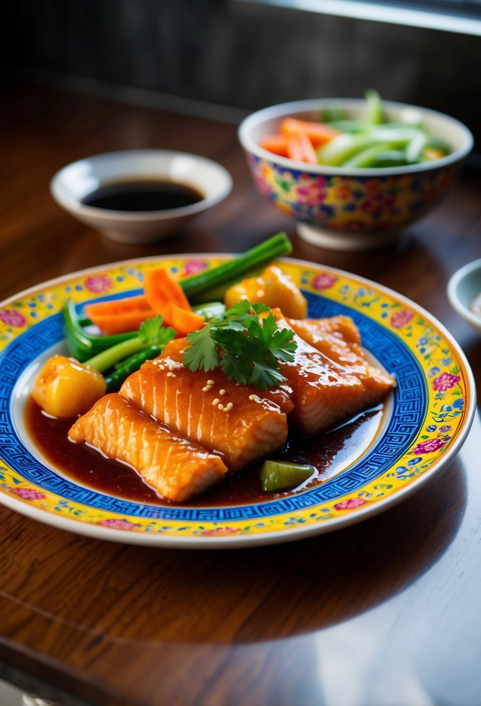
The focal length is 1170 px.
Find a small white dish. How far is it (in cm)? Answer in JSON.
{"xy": [139, 169], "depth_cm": 75.6}
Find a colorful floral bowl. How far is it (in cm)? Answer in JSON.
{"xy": [353, 189], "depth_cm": 65.3}
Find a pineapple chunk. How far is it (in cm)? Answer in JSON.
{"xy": [270, 293], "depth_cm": 58.6}
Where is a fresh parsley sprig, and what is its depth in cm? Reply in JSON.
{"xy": [242, 346], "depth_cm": 52.0}
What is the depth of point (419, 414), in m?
0.527
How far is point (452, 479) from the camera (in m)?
0.517
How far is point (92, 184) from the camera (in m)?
0.738
